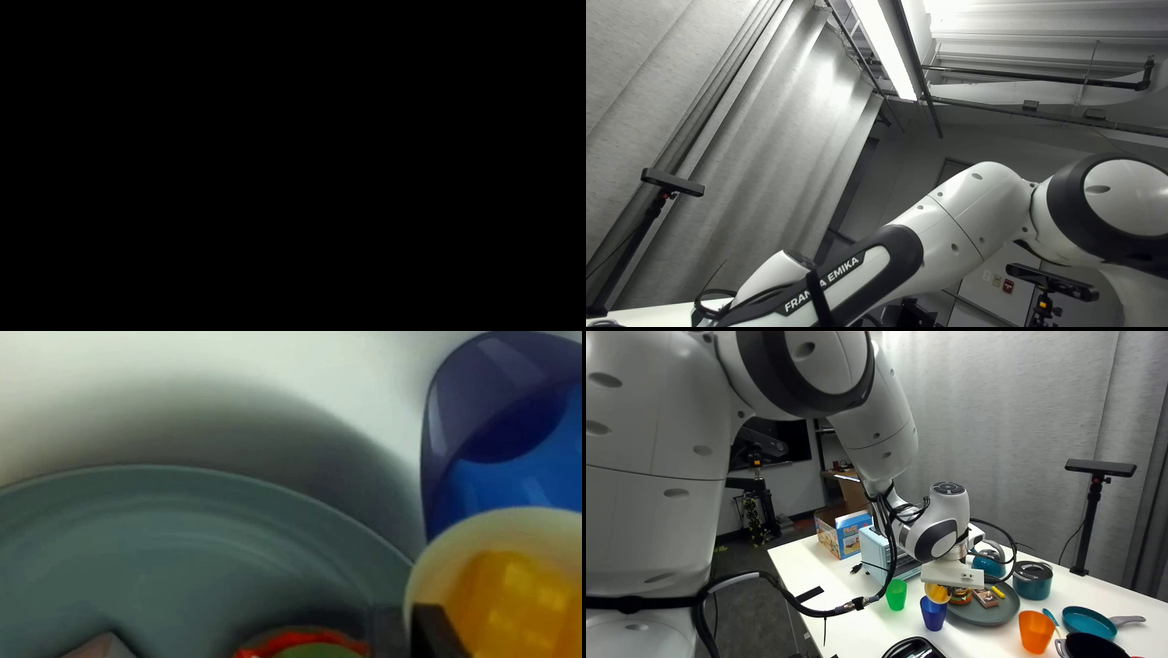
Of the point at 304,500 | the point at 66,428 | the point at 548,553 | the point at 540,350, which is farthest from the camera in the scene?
the point at 66,428

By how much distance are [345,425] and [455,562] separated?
0.325ft

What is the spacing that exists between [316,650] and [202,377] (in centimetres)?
11.2

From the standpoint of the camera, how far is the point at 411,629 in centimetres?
16.2

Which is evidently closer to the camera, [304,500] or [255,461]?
[304,500]

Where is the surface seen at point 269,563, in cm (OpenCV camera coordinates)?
(-0.9, 2.8, 28.7)

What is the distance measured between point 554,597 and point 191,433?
142mm

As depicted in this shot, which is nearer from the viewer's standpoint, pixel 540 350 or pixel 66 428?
pixel 540 350

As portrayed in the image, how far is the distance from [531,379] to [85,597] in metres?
0.19

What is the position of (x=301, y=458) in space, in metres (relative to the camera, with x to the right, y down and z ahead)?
(0.004, -0.014, 0.273)

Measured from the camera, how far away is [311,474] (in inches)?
10.89

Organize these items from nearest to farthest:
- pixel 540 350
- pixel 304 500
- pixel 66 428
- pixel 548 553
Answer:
pixel 548 553 → pixel 540 350 → pixel 304 500 → pixel 66 428

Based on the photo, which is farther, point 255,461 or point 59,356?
point 255,461

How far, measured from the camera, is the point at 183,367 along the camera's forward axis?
0.26 m

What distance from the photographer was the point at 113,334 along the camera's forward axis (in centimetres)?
24.8

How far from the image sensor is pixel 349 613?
29.7cm

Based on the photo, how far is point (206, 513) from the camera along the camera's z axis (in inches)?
10.70

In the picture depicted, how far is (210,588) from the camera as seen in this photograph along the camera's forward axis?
0.962 ft

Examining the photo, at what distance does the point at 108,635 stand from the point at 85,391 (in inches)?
3.99

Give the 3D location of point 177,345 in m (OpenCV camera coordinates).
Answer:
(-0.039, -0.051, 0.251)

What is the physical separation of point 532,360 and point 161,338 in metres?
0.12

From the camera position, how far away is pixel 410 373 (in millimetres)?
258

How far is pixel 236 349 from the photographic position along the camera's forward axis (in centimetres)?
25.2
